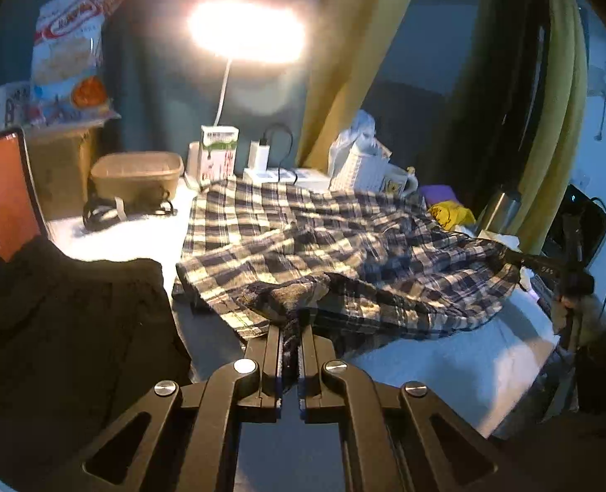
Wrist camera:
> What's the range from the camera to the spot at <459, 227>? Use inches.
19.9
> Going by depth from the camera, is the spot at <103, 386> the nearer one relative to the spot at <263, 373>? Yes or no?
No.
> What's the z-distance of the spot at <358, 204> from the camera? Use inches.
18.5
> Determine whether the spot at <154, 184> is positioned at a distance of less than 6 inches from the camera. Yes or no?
No.
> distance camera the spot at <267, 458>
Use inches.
5.5
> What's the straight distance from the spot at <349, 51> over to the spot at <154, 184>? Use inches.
17.1
